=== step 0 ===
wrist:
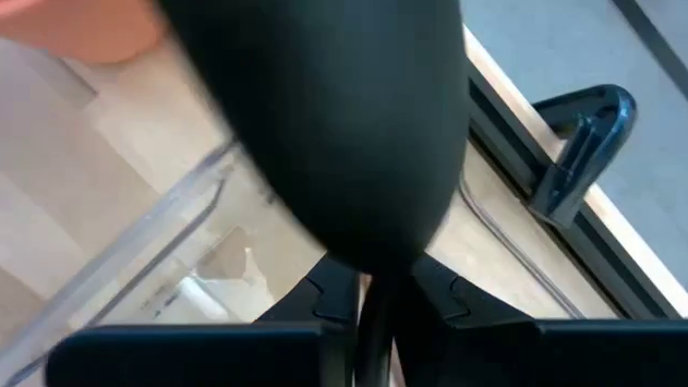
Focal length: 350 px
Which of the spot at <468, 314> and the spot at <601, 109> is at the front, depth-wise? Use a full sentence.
Comparing the spot at <468, 314> with the spot at <601, 109>, the nearer to the camera is the spot at <468, 314>.
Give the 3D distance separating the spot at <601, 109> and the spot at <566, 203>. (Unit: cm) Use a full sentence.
The actual distance between the spot at <601, 109> and the spot at <566, 203> is close to 5.5 cm.
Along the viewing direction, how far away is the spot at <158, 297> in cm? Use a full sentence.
The spot at <158, 297> is at a depth of 17.6 cm.
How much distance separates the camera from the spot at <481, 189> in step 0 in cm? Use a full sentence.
From the lens, the spot at <481, 189> in step 0 is about 20.0 cm away.
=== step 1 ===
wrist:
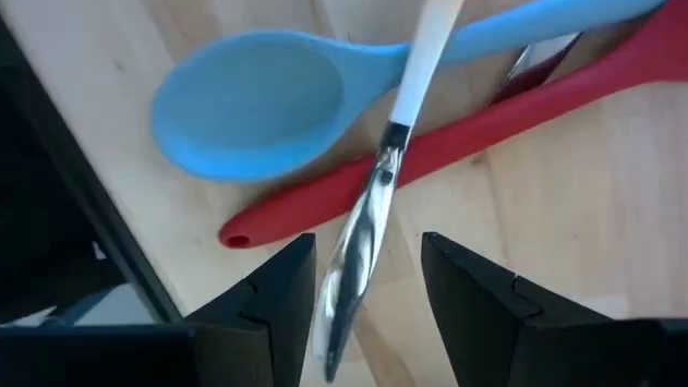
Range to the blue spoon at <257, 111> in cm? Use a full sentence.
The blue spoon at <257, 111> sits 14.4 cm from the camera.
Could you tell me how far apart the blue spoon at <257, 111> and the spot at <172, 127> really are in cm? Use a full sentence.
The direct distance between the blue spoon at <257, 111> and the spot at <172, 127> works out to 3.6 cm.
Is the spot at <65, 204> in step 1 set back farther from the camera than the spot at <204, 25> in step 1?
Yes
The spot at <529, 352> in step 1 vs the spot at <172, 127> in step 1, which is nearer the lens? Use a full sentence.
Of the spot at <529, 352> in step 1 and the spot at <172, 127> in step 1, the shallower in depth is the spot at <529, 352> in step 1.
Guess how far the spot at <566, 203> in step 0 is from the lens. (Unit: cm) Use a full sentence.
The distance between the lens and the spot at <566, 203> in step 0 is 17.5 cm.
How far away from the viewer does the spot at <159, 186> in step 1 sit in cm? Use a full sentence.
The distance from the camera to the spot at <159, 186> in step 1 comes out to 18.1 cm.
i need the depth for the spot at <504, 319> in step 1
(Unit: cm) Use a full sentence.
As far as I can tell, the spot at <504, 319> in step 1 is 6.6 cm from the camera.
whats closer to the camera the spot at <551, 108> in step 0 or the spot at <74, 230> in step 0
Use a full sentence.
Checking the spot at <551, 108> in step 0 against the spot at <74, 230> in step 0, the one with less depth is the spot at <74, 230> in step 0.
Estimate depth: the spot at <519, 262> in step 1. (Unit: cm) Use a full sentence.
The camera sees the spot at <519, 262> in step 1 at a depth of 16.5 cm.
